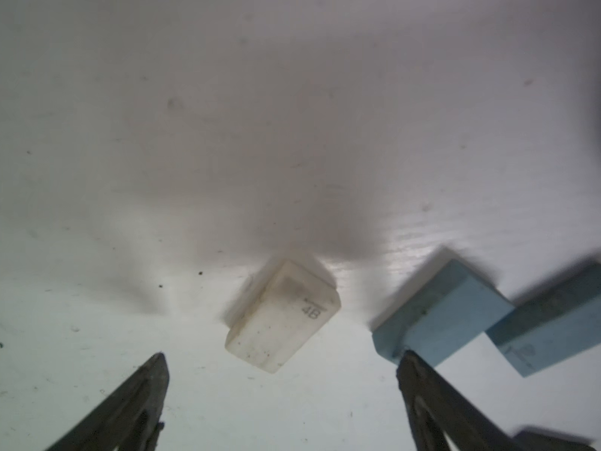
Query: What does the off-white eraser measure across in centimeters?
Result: 2.6cm
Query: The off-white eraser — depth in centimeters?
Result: 9.1cm
